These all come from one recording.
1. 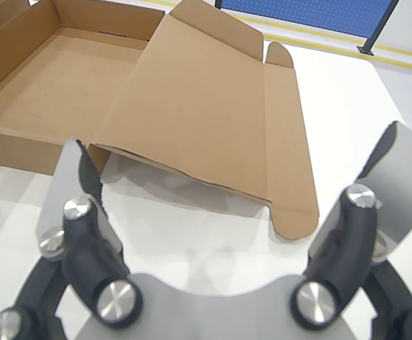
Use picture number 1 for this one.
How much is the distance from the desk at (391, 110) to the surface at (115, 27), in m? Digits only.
0.549
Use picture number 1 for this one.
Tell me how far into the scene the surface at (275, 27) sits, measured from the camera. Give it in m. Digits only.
2.243
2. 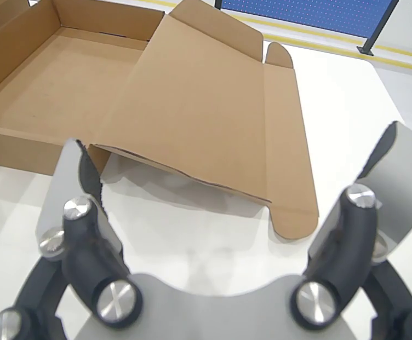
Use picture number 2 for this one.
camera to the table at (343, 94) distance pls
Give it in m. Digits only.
0.468
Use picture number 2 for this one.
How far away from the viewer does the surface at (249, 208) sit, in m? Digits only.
0.318
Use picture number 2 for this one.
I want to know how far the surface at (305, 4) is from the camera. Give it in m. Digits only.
2.040
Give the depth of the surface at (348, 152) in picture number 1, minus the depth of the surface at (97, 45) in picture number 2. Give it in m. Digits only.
-0.070
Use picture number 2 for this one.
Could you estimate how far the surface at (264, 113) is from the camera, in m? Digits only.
0.401
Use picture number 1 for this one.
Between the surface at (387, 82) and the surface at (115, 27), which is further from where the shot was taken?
surface at (387, 82)
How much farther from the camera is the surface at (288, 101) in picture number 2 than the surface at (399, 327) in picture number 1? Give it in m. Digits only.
0.357
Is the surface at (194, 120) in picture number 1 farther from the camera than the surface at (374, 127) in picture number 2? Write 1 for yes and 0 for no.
0
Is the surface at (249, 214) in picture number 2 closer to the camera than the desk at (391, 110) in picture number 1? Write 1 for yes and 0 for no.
1
